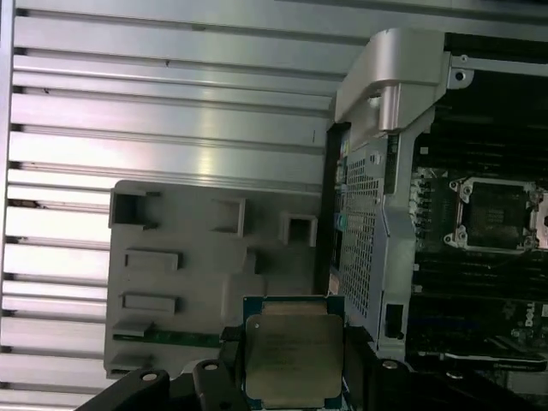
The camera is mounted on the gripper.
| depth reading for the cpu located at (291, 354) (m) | 0.141 |
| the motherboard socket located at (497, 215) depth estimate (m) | 0.346 |
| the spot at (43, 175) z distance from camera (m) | 0.355 |
